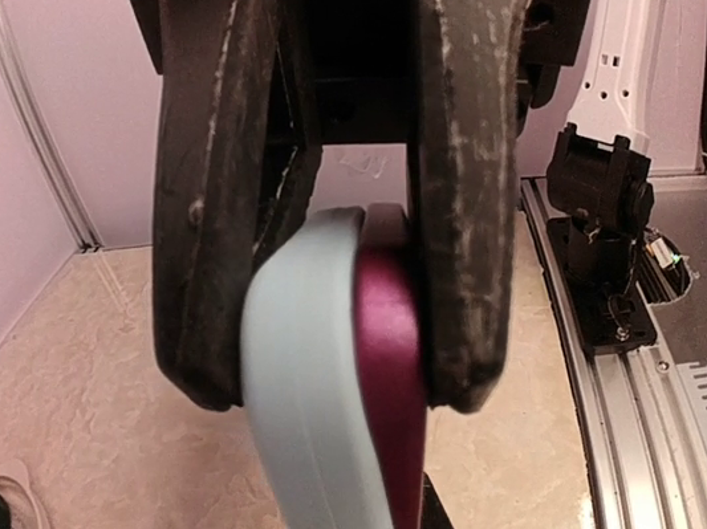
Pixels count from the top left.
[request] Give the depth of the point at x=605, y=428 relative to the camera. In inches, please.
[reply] Around 11.8 in
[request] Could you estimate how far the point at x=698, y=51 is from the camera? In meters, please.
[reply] Around 0.438 m
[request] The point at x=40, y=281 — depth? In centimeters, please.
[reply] Around 65.7 cm
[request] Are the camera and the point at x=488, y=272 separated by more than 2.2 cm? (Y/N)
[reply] Y
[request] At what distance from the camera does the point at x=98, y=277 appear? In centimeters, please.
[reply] Around 62.2 cm
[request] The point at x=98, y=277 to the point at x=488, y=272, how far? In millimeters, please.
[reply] Around 696 mm
